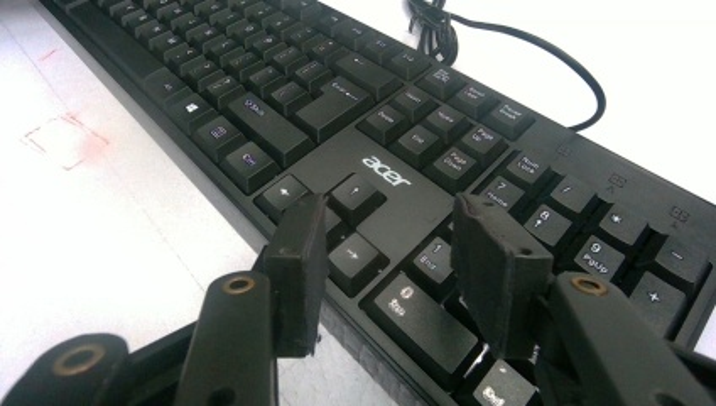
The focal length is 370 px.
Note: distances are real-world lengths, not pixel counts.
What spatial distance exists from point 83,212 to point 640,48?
1.081ft

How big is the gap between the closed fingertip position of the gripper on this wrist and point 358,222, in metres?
0.028

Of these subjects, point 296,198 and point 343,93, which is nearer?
point 296,198

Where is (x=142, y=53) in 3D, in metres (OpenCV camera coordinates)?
(-0.121, -0.084, 0.205)

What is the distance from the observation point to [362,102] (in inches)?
6.74

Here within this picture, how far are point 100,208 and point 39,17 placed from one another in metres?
0.209

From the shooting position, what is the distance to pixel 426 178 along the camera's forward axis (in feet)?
0.489

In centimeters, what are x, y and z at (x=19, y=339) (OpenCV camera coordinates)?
(-12.0, 4.9, 13.0)

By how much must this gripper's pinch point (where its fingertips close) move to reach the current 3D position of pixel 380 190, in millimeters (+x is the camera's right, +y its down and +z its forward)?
(0, -11, 34)

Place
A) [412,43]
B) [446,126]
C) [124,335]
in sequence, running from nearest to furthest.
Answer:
[124,335] < [446,126] < [412,43]

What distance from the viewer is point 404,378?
0.364ft

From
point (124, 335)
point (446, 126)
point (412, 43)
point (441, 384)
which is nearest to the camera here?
point (441, 384)

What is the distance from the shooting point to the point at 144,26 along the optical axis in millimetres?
219

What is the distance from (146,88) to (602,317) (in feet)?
0.689

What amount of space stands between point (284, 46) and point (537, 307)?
0.185 meters

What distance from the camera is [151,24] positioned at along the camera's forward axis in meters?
0.220

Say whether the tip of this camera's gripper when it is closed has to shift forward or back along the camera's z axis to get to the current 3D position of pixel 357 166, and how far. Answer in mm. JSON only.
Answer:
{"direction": "forward", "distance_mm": 42}

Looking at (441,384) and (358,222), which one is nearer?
(441,384)

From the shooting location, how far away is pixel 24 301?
0.453ft

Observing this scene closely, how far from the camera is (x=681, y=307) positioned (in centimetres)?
11.4

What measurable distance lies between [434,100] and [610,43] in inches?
6.12

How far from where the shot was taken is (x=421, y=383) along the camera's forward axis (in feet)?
0.353

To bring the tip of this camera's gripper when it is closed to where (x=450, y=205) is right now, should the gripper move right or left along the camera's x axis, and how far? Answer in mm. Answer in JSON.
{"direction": "right", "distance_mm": 27}

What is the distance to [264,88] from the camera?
18.0 cm

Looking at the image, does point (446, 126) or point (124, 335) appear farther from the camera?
point (446, 126)

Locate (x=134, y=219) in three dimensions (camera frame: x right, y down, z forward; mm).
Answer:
(-98, 7, 160)

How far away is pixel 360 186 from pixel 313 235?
2.58 inches
